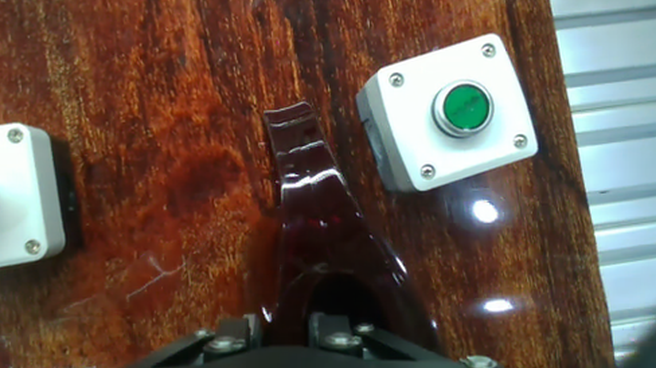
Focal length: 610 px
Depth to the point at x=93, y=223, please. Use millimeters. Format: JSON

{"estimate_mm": 375}

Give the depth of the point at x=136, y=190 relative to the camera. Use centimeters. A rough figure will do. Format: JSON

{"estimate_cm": 38}

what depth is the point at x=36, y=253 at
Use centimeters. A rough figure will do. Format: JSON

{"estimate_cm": 30}

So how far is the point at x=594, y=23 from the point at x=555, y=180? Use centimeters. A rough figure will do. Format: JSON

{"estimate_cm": 11}

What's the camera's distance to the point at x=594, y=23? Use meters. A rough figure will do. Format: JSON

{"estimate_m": 0.42}

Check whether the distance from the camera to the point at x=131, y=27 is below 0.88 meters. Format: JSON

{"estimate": true}

